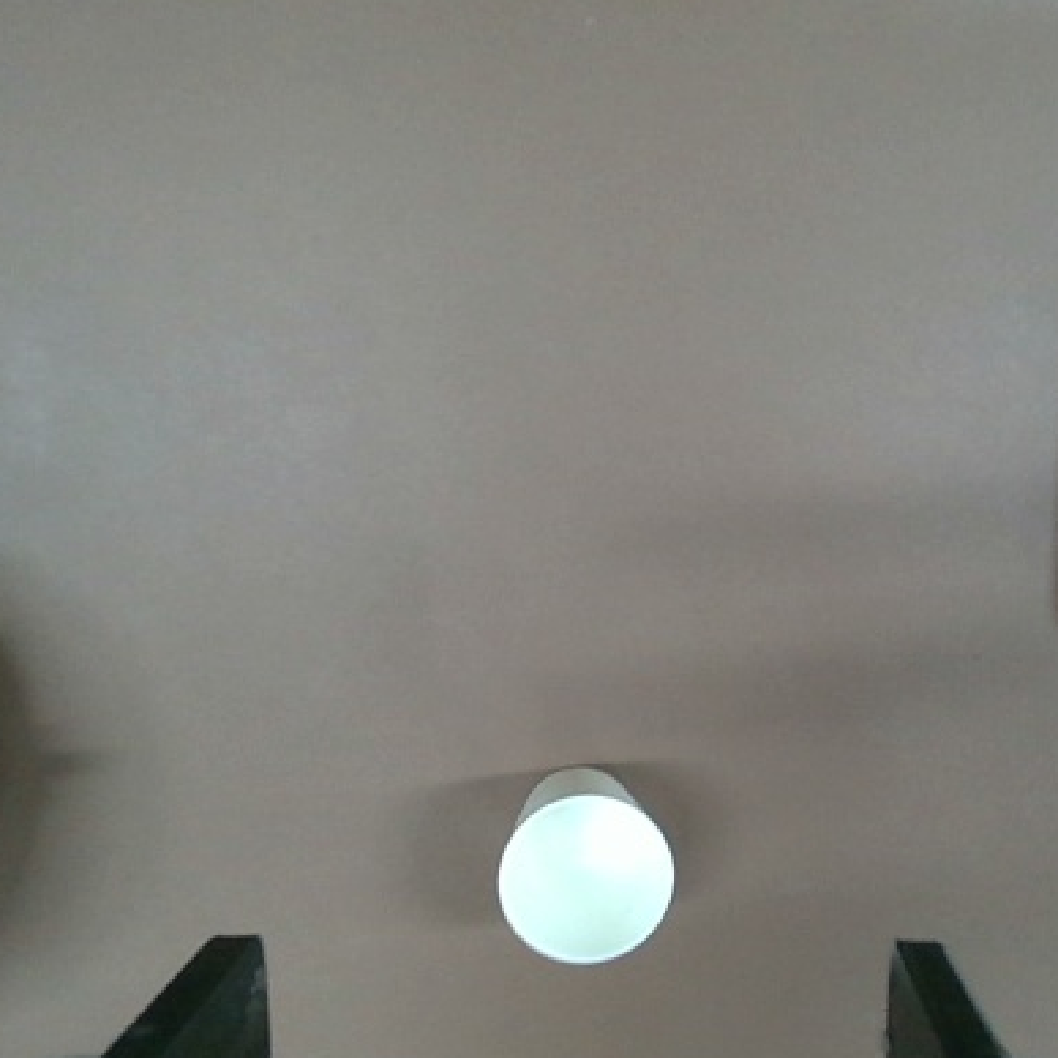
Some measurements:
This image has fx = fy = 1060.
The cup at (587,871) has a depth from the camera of 45.8 cm.
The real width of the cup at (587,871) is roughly 7.9 cm.
